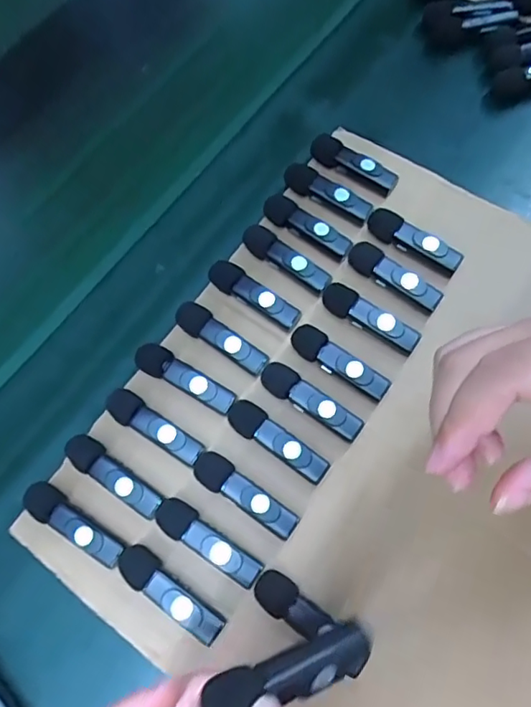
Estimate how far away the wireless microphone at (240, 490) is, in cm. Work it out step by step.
Opposite edges: (196, 459), (294, 529)
Real size parallel to the image plane: about 6.7 cm
Size in the image = sqrt((294 - 196)^2 + (529 - 459)^2) = 120 px
Focal length: about 540 px
Depth = focal length * real size / size in the image = 540 * 6.7 / 120 = 30.1 cm
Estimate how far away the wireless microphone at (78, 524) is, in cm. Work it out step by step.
Opposite edges: (26, 490), (117, 562)
Real size parallel to the image plane: about 6.5 cm
Size in the image = sqrt((117 - 26)^2 + (562 - 490)^2) = 116 px
Depth = focal length * real size / size in the image = 540 * 6.5 / 116 = 30.3 cm
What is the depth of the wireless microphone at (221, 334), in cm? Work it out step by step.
Opposite edges: (178, 309), (266, 364)
Real size parallel to the image plane: about 6.5 cm
Size in the image = sqrt((266 - 178)^2 + (364 - 309)^2) = 104 px
Depth = focal length * real size / size in the image = 540 * 6.5 / 104 = 33.8 cm
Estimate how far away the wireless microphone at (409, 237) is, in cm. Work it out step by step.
Opposite edges: (368, 217), (460, 263)
Real size parallel to the image plane: about 6.7 cm
Size in the image = sqrt((460 - 368)^2 + (263 - 217)^2) = 103 px
Depth = focal length * real size / size in the image = 540 * 6.7 / 103 = 35.1 cm
